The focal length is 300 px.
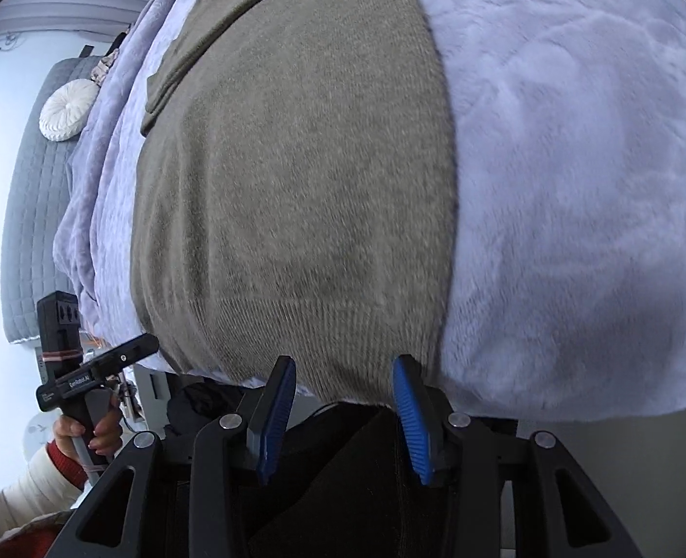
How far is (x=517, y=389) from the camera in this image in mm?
96

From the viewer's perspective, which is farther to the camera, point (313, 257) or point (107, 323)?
point (107, 323)

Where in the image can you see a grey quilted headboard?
(35, 177)

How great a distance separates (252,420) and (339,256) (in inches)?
2.91

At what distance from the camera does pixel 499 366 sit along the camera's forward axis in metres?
0.099

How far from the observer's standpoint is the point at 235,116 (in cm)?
16.5

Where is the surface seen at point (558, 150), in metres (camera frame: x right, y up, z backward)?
(0.072, 0.044, -0.075)

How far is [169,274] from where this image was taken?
230mm

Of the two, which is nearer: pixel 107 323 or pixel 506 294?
pixel 506 294

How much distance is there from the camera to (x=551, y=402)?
9.0 centimetres

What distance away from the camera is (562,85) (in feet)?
0.225

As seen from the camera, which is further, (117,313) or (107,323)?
(107,323)

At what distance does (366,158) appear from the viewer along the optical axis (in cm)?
11.5

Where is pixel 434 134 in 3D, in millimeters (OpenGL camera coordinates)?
(33, 53, -98)

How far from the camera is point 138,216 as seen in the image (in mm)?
309

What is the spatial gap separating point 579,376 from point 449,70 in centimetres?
12.5

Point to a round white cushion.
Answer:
[68,110]

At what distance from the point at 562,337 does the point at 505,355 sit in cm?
2.3

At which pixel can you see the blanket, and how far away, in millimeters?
(593, 200), 70 millimeters

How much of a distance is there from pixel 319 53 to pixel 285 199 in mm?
83
